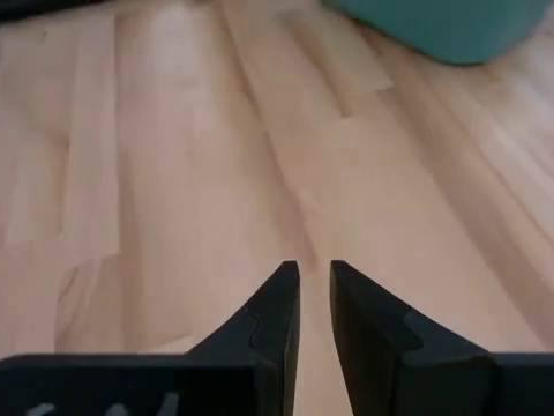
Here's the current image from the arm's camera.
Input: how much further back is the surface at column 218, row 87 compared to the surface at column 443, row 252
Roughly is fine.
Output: 0.13 m
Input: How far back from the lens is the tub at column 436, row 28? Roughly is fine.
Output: 0.34 m
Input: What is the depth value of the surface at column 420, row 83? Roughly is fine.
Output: 0.36 m
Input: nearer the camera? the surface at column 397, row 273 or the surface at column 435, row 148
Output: the surface at column 397, row 273
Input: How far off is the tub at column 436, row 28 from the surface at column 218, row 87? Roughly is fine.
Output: 0.22 m
